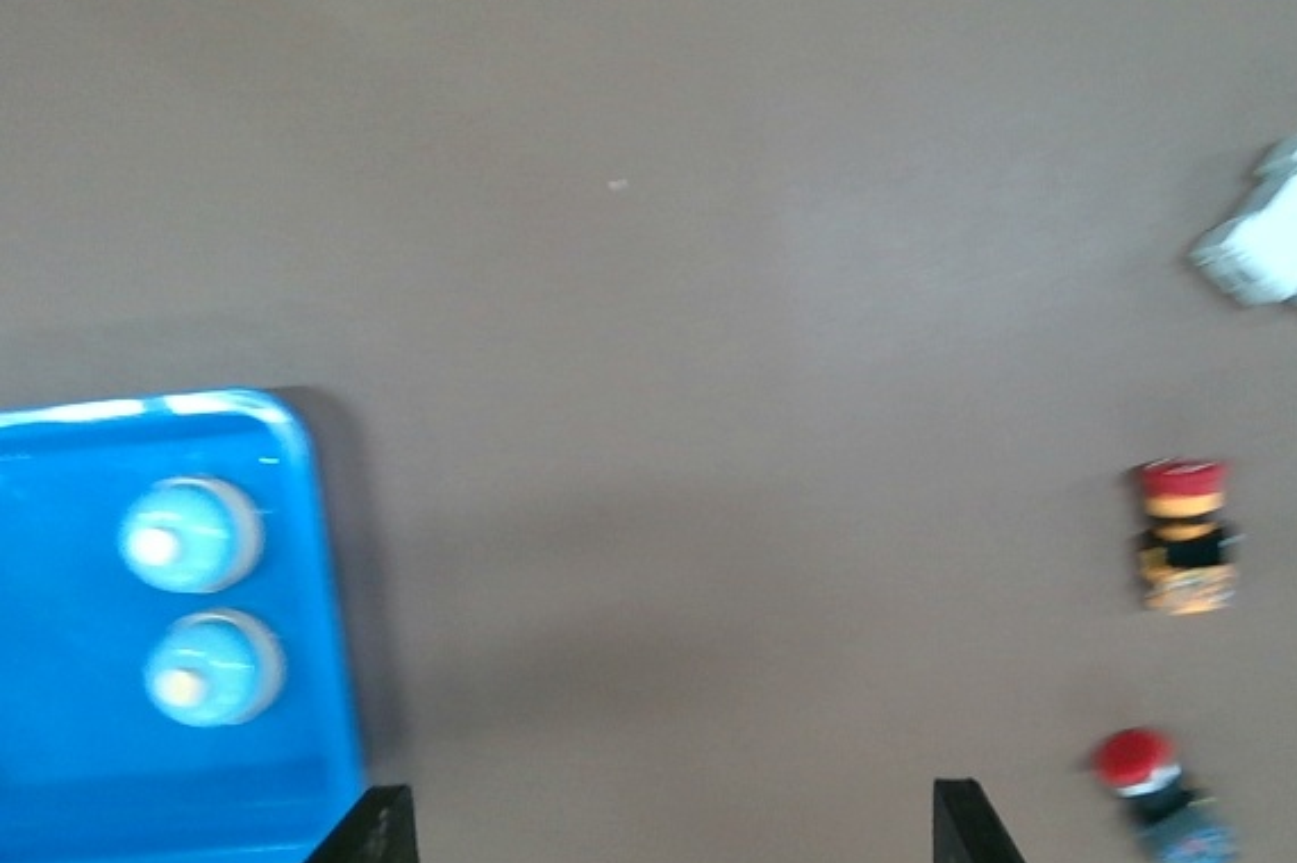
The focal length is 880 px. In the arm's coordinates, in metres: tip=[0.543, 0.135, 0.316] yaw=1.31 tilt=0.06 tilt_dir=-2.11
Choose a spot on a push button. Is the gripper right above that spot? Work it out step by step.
Push button: at (1159, 800)
Spot straight below the gripper: (738, 528)
Gap right in the picture ≈ 0.224 m
Gap up in the picture ≈ -0.146 m
Picture right, in the arm's axes = (cos(yaw), sin(yaw)) = (cos(1.31), sin(1.31)) = (0.258, 0.966)
Picture up, in the arm's axes = (-sin(yaw), cos(yaw)) = (-0.966, 0.258)
Move = gap right · picture right + gap up · picture up = 0.224 · (0.258, 0.966) + (-0.146) · (-0.966, 0.258) = (0.199, 0.179) m
New position = tip + move = (0.543, 0.135) + (0.199, 0.179) = (0.742, 0.314) m
Distance to move = √(0.199² + 0.179²) = 0.268 m
Lined up (within 0.02 m)? 0.268 ≥ 0.02, so no
